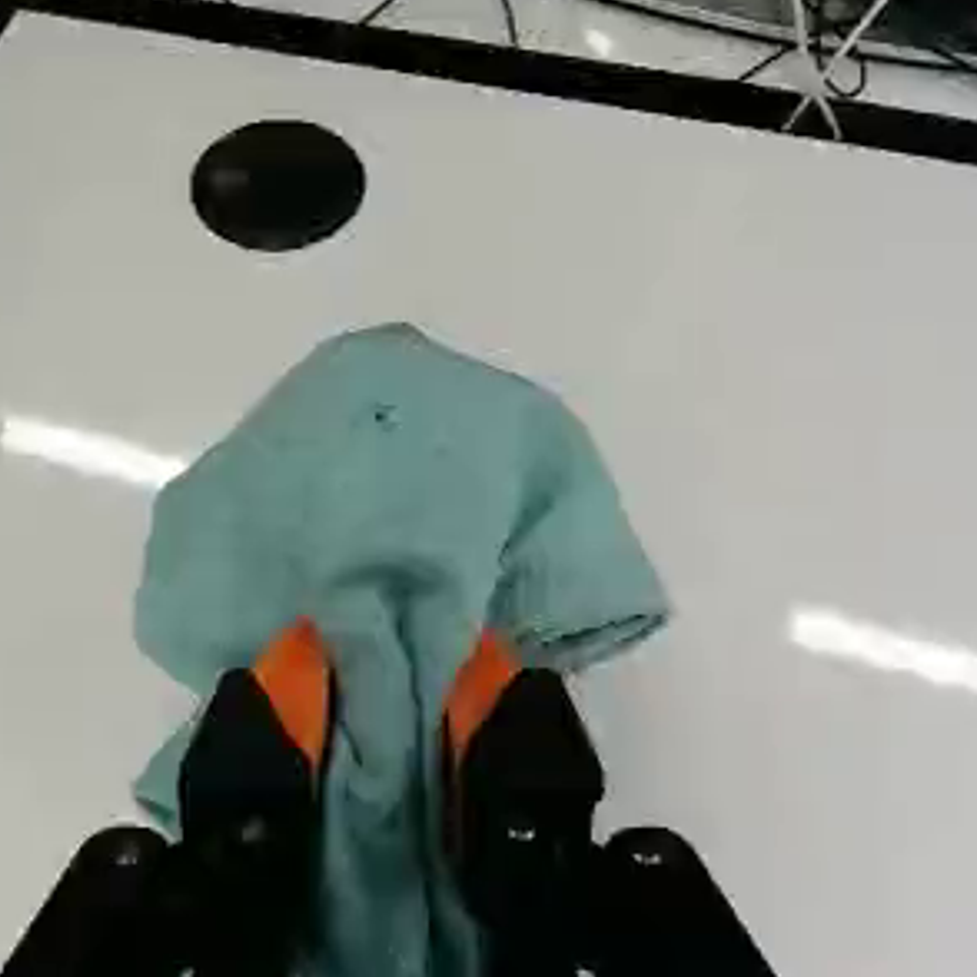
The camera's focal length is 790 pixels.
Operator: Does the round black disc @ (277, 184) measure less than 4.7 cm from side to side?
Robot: No
